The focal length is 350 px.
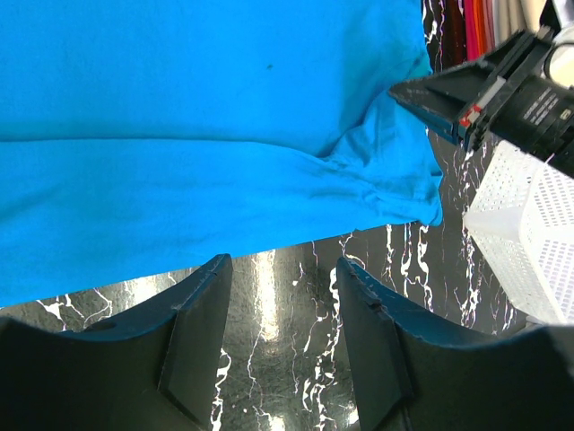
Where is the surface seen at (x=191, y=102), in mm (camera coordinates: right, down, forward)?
(-82, -98, 294)

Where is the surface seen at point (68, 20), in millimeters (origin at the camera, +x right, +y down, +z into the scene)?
(-153, -138, 241)

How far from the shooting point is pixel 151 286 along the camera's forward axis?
28.2cm

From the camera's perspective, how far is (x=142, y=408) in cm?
6.7

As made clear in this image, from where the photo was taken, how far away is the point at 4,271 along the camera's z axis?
222 mm

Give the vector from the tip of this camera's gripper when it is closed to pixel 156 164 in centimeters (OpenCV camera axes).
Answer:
(-10.3, -6.2, 12.7)

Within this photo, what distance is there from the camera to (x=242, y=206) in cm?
32.4

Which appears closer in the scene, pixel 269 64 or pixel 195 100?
pixel 195 100

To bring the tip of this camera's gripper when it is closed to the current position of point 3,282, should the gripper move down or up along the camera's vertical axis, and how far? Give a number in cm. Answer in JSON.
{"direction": "down", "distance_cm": 2.1}

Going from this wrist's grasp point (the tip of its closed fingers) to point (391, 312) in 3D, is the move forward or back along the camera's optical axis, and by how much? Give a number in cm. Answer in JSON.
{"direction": "back", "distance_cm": 6.2}

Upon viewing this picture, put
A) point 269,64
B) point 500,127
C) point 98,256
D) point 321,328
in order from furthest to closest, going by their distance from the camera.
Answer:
point 321,328 → point 269,64 → point 500,127 → point 98,256

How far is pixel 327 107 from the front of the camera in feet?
1.247

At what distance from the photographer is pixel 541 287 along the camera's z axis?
0.525 m

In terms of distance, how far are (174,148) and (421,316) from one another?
0.249 m

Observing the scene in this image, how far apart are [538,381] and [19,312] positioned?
28.9 cm

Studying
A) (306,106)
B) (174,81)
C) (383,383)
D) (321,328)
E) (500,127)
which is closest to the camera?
(383,383)

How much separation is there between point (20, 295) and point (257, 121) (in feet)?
0.756

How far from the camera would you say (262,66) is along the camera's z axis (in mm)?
333

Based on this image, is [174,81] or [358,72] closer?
[174,81]

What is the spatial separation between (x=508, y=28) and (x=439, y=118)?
0.999ft

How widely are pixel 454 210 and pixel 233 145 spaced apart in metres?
0.393

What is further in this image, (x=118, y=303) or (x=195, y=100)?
(x=195, y=100)

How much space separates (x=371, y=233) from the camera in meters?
0.437

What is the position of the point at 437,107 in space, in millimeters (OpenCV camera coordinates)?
(140, -105, 326)

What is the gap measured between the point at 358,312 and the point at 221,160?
0.230 meters

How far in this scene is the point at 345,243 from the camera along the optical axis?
0.411 meters

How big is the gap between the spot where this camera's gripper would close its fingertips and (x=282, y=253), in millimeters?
210
